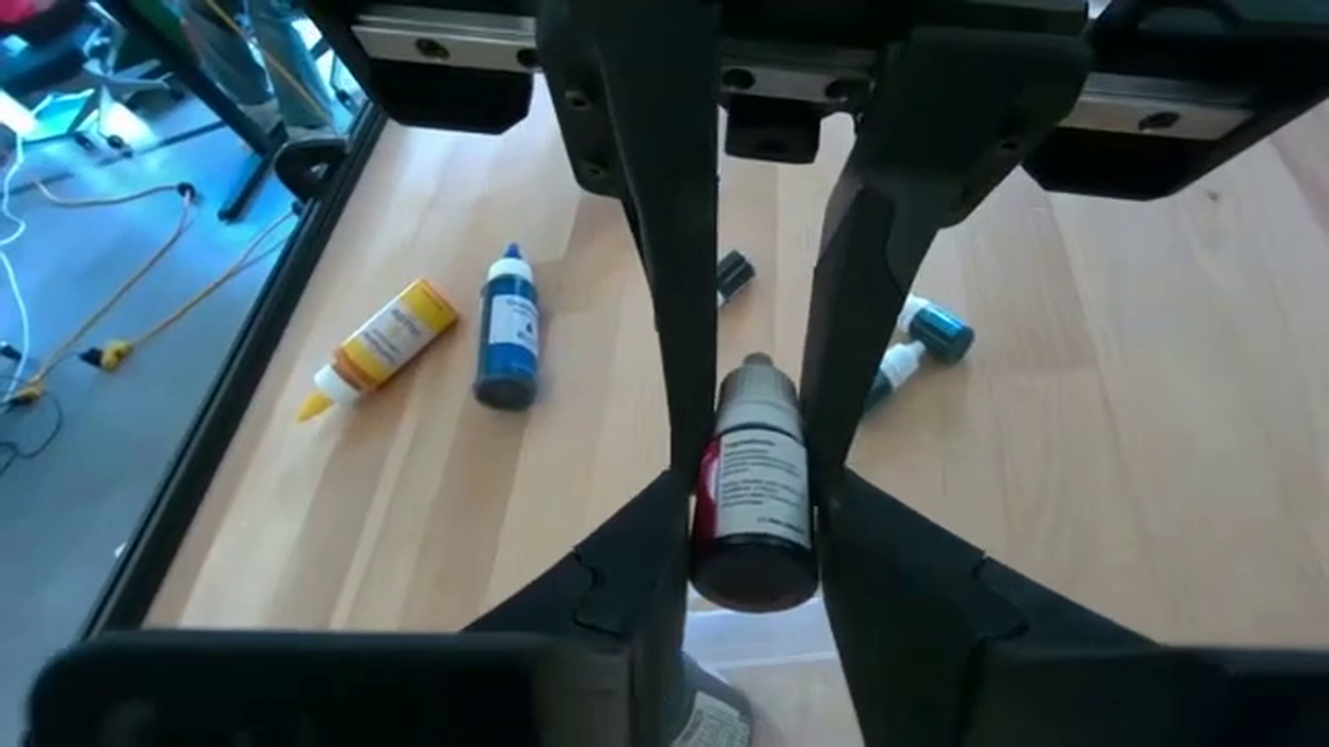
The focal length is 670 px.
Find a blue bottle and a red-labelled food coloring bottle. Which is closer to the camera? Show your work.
Blue bottle: at (505, 328), depth ≈ 38.5 cm
Red-labelled food coloring bottle: at (752, 482), depth ≈ 9.9 cm
Comparison: 9.9 < 38.5
Answer: red-labelled food coloring bottle
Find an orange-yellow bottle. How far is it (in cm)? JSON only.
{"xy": [385, 341], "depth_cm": 42.6}
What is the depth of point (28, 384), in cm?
258.4
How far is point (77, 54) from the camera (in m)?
3.580
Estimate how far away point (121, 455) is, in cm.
215.2
